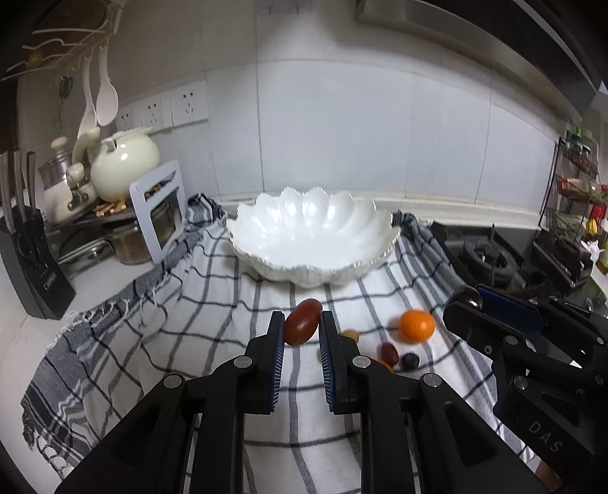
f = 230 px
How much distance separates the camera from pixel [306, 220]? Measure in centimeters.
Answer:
47.9
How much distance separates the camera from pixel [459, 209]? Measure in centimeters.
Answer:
52.4
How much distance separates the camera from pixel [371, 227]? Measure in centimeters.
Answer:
42.1
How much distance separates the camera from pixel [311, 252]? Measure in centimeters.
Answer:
39.9
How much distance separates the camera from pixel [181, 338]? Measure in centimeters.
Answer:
26.2
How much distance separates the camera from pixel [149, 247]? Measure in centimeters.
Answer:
33.9
